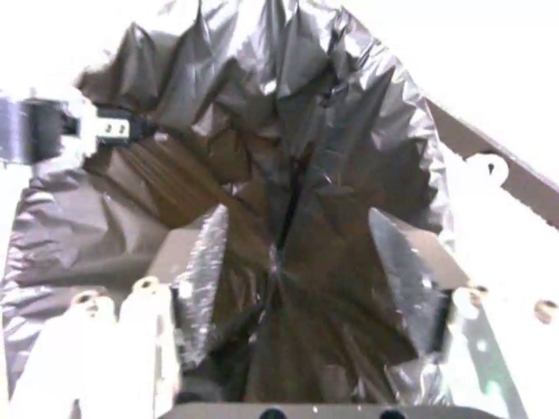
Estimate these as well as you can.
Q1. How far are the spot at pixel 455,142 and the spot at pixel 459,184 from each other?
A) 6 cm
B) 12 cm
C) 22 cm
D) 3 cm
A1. A

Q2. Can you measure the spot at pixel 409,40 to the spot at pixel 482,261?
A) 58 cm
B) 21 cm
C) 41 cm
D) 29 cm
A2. D

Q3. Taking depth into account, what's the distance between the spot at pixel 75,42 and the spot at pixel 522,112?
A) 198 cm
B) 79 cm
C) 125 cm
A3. B

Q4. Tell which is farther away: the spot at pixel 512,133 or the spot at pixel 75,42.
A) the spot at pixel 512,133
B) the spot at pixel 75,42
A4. B

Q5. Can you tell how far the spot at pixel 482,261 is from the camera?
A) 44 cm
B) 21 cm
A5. A

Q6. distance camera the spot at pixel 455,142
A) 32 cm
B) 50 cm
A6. B

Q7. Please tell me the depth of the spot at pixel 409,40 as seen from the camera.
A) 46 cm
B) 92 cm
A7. A

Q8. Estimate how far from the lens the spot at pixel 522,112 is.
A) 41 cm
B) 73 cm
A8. A

